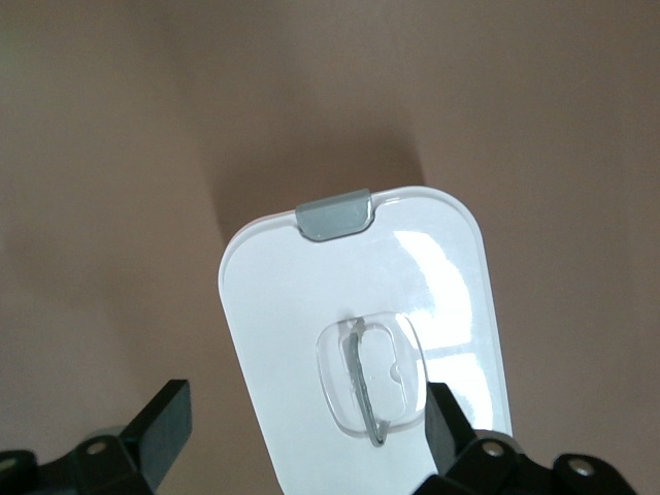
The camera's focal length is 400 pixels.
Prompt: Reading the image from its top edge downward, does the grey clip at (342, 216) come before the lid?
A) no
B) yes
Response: B)

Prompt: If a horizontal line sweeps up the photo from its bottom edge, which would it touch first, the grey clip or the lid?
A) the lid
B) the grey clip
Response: A)

